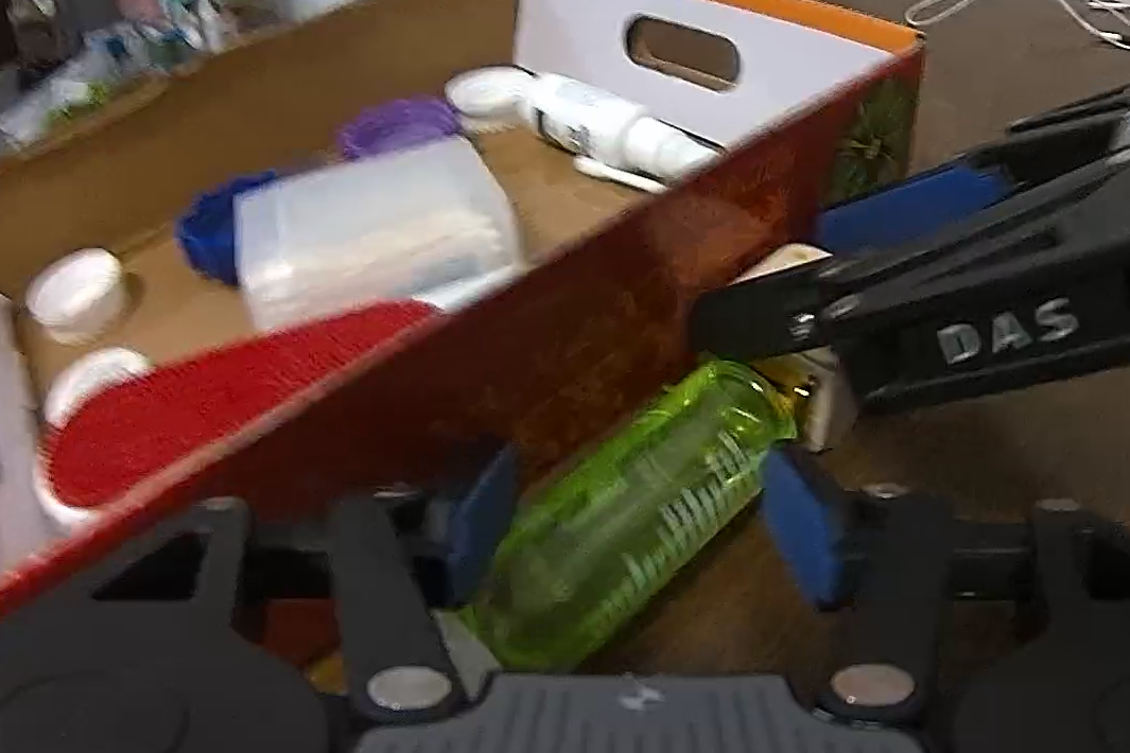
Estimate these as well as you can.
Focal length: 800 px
When handing tools across in bottom-to-top image order, which of the white lid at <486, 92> or the translucent green plastic bottle at <580, 562> passes over first?
The translucent green plastic bottle.
Would a camera move just long enough to touch the translucent green plastic bottle at <580, 562> be too short to touch the white lid?
Yes.
If the items were numbered upward starting from the bottom of the picture, which of the translucent green plastic bottle at <580, 562> or the white lid gets the smaller number?
The translucent green plastic bottle.
